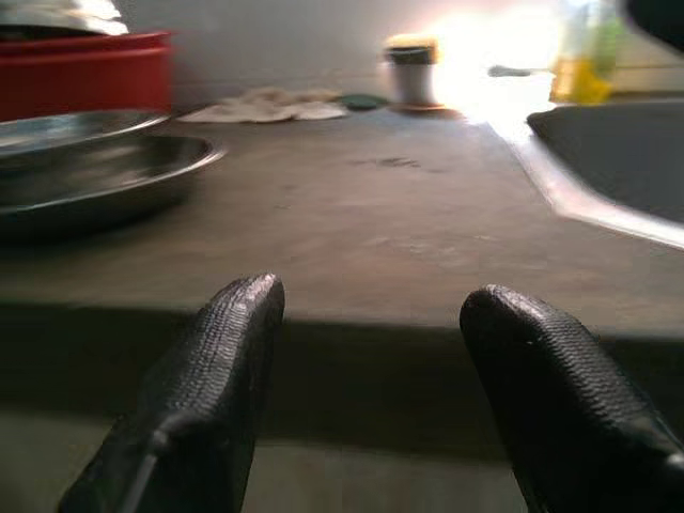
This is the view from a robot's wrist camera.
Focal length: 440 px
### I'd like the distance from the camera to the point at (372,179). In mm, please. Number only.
320

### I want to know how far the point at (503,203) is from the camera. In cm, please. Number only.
26.1

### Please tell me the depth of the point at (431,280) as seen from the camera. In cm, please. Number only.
18.7

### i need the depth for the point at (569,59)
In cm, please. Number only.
55.2

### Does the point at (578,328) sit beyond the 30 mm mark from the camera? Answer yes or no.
yes

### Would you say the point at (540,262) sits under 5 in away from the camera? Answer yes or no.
no

